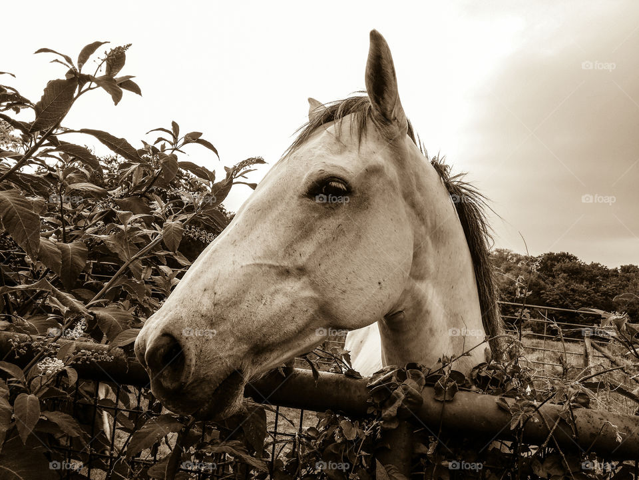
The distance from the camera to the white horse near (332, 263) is 0.945 meters.
